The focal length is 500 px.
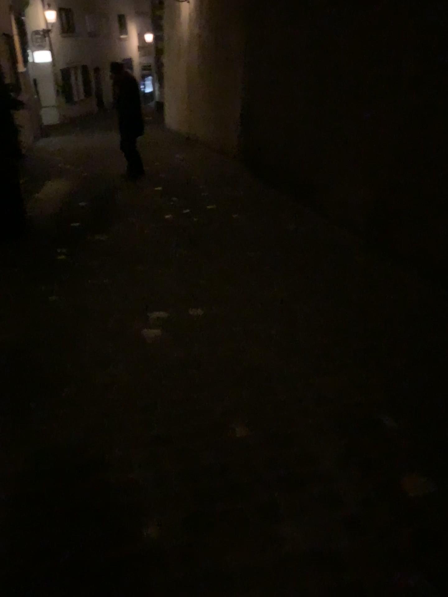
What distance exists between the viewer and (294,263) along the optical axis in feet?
12.3

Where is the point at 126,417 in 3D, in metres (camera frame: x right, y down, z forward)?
(-0.41, 0.53, 2.09)

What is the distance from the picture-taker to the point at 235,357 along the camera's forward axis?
255 centimetres

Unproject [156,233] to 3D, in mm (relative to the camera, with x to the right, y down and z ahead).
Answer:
(-607, -536, 4516)

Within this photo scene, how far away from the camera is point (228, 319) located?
9.65 ft

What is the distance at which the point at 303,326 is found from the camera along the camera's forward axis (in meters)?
2.82

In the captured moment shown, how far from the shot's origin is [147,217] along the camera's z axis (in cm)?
495

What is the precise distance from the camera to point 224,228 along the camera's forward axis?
184 inches

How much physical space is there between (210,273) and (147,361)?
1.27 m

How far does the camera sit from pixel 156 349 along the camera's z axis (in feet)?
8.62

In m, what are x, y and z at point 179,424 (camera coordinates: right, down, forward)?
(-0.18, 0.55, 2.05)

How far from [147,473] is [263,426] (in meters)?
0.52

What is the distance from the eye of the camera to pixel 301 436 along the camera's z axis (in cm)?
198

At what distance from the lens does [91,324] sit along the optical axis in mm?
2918
